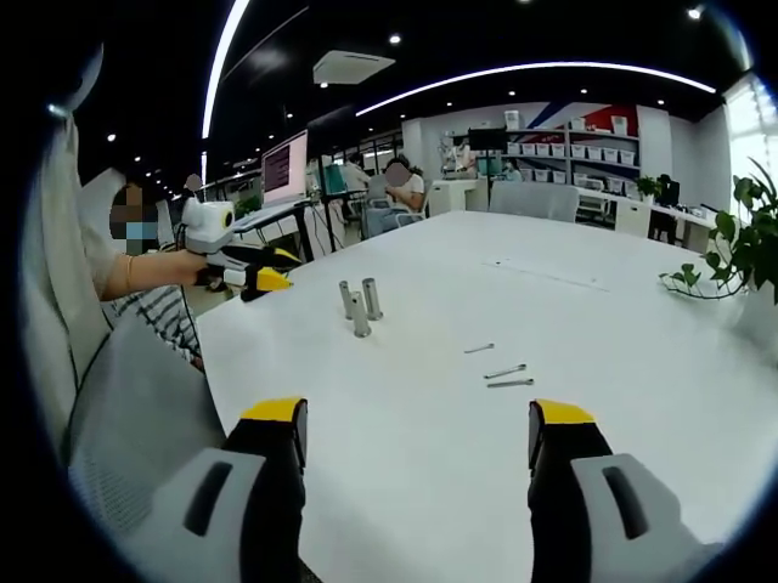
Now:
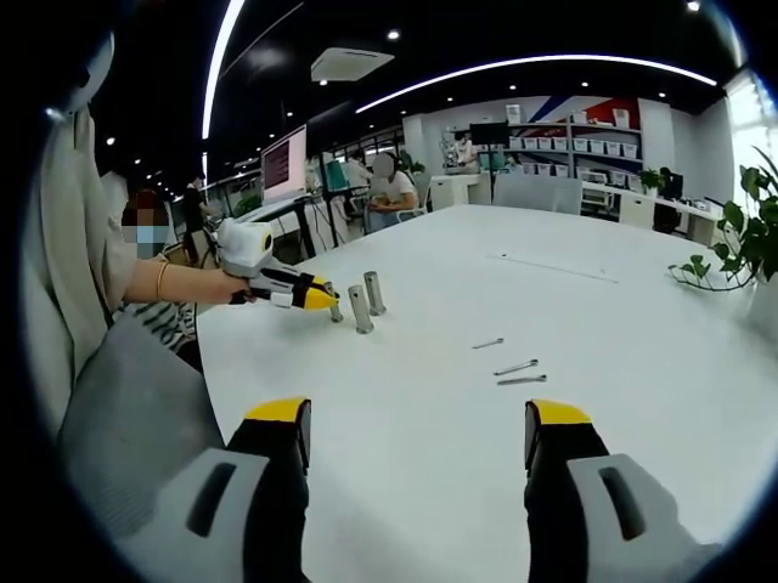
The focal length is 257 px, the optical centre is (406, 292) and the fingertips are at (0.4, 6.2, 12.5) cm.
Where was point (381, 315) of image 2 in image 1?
[378, 319]
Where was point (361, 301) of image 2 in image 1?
[359, 307]
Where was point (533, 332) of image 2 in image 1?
[523, 337]
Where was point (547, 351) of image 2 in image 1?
[537, 356]
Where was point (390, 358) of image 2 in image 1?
[387, 361]
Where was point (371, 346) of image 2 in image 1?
[368, 349]
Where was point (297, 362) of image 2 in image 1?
[298, 364]
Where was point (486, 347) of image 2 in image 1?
[478, 352]
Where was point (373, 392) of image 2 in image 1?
[371, 393]
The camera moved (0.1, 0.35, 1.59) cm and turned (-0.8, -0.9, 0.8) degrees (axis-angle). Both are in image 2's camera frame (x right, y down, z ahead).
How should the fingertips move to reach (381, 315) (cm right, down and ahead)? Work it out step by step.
In image 1: (378, 319)
Lens distortion: small
Corrected for the turn = (378, 319) rotated by (0.8, 0.9, -0.8) degrees = (382, 316)
Parallax in x = 382 - 381 = 1 px, too small to triangulate
Estimated depth ≈ 38.7 cm
Right of the camera = (x - centre x) * depth / focal length = (381 - 406) * 38.7 / 257 = -3.8 cm
Down from the camera = (y - centre y) * depth / focal length = (315 - 292) * 38.7 / 257 = 3.5 cm
From the fingertips = (right, down, depth) - fingertips = (-3.8, 3.5, 38.7) - (0.4, 6.2, 12.5) = (-4.2, -2.7, 26.2) cm
Is that point where the fingertips would close? no
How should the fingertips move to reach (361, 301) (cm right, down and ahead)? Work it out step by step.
In image 1: (359, 307)
Lens distortion: small
Corrected for the turn = (359, 307) rotated by (0.8, 0.9, -0.8) degrees = (363, 304)
Parallax in y = 304 - 301 = 3 px, too small to triangulate
Estimated depth ≈ 33.1 cm
Right of the camera = (x - centre x) * depth / focal length = (361 - 406) * 33.1 / 257 = -5.8 cm
Down from the camera = (y - centre y) * depth / focal length = (301 - 292) * 33.1 / 257 = 1.2 cm
From the fingertips = (right, down, depth) - fingertips = (-5.8, 1.2, 33.1) - (0.4, 6.2, 12.5) = (-6.2, -5.0, 20.6) cm
Is that point where the fingertips would close? no
